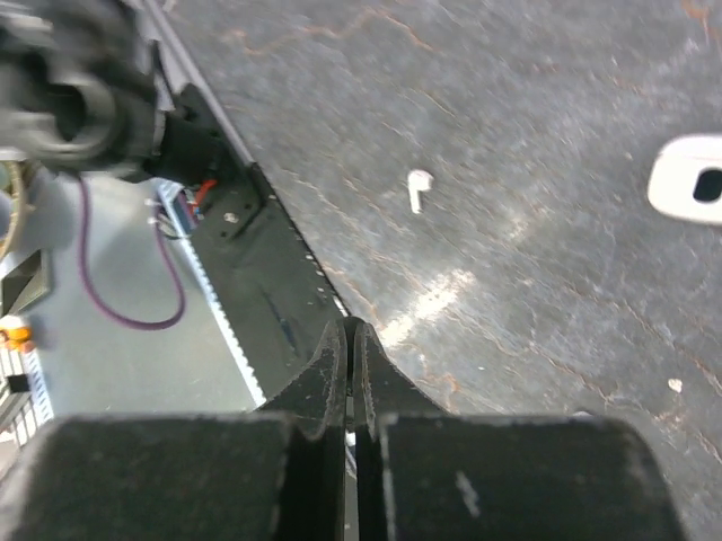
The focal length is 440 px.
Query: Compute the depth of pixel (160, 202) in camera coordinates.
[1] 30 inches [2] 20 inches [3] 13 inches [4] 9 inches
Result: [2] 20 inches
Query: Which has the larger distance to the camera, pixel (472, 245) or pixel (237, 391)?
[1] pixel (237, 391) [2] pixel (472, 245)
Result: [1] pixel (237, 391)
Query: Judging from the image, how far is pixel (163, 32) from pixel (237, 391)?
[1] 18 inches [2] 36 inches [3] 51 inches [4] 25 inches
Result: [1] 18 inches
